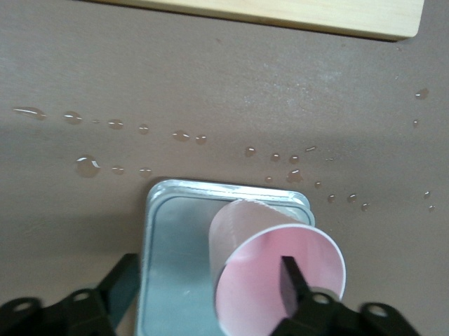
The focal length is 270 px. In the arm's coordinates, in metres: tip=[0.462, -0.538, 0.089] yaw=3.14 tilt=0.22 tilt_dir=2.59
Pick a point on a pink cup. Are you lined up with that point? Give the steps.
Pink cup: at (254, 283)
Spot straight below the gripper: (209, 273)
Offset right in the image ≈ 0.036 m
Offset up in the image ≈ -0.029 m
Image right, in the arm's axes = (cos(yaw), sin(yaw)) = (cos(3.14), sin(3.14)) = (-1.000, 0.002)
Image up, in the arm's axes = (-sin(yaw), cos(yaw)) = (-0.002, -1.000)
Move = offset right × image right + offset up × image up = 0.036 × (-1.000, 0.002) + (-0.029) × (-0.002, -1.000) = (-0.036, 0.029) m
Target = tip + move = (0.462, -0.538) + (-0.036, 0.029) = (0.426, -0.509) m
Distance to move = √((-0.036)² + 0.029²) = 0.046 m
Lined up (within 0.02 m)? 0.046 ≥ 0.02, so no
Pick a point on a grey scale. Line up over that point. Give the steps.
Grey scale: at (176, 265)
Spot straight below the gripper: (209, 273)
Offset right in the image ≈ -0.021 m
Offset up in the image ≈ -0.026 m, ignoring height (the point only appears above the landing spot because of the viewpoint)
Image right, in the arm's axes = (cos(yaw), sin(yaw)) = (cos(3.14), sin(3.14)) = (-1.000, 0.002)
Image up, in the arm's axes = (-sin(yaw), cos(yaw)) = (-0.002, -1.000)
Move = offset right × image right + offset up × image up = -0.021 × (-1.000, 0.002) + (-0.026) × (-0.002, -1.000) = (0.021, 0.026) m
Target = tip + move = (0.462, -0.538) + (0.021, 0.026) = (0.483, -0.512) m
Distance to move = √(0.021² + 0.026²) = 0.033 m
Lined up to begin with (within 0.02 m)? 0.033 ≥ 0.02, so no
